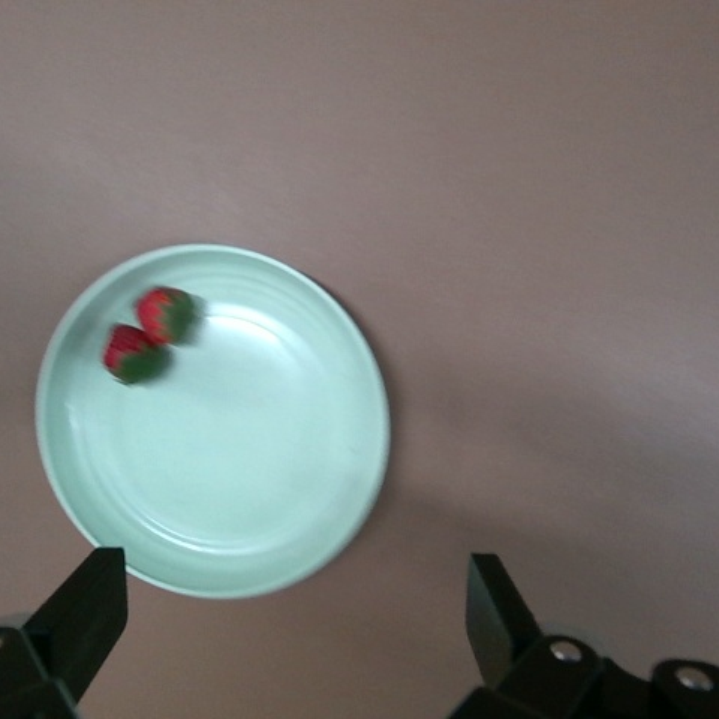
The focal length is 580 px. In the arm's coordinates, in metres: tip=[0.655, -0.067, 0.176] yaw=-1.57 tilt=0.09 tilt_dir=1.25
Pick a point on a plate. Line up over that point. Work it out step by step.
Plate: at (285, 508)
Spot straight below the gripper: (341, 457)
Gap right in the image ≈ -0.034 m
Gap up in the image ≈ -0.031 m
Image right, in the arm's axes = (cos(yaw), sin(yaw)) = (cos(-1.57), sin(-1.57)) = (0.001, -1.000)
Image up, in the arm's axes = (-sin(yaw), cos(yaw)) = (1.000, 0.001)
Move = gap right × image right + gap up × image up = -0.034 × (0.001, -1.000) + (-0.031) × (1.000, 0.001) = (-0.031, 0.034) m
Target = tip + move = (0.655, -0.067) + (-0.031, 0.034) = (0.624, -0.033) m
Length of the move = √((-0.031)² + 0.034²) = 0.046 m
Already lined up (within 0.02 m)? 0.046 ≥ 0.02, so no
